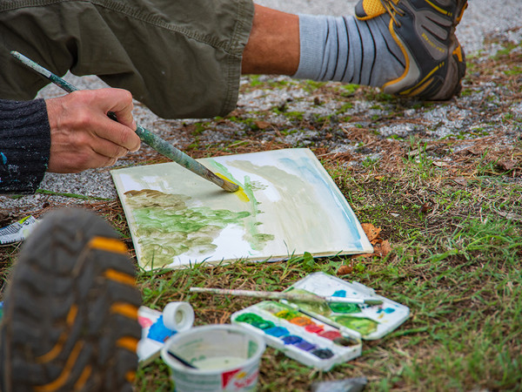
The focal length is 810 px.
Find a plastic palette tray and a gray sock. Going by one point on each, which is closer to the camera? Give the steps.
Plastic palette tray: pixel (325, 320), depth ≈ 83.5 cm
Gray sock: pixel (348, 50), depth ≈ 129.6 cm
Comparison: 83.5 < 129.6
Closer to the camera: plastic palette tray
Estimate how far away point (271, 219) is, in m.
1.03
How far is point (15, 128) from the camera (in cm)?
96.6
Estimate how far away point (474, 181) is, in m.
1.09
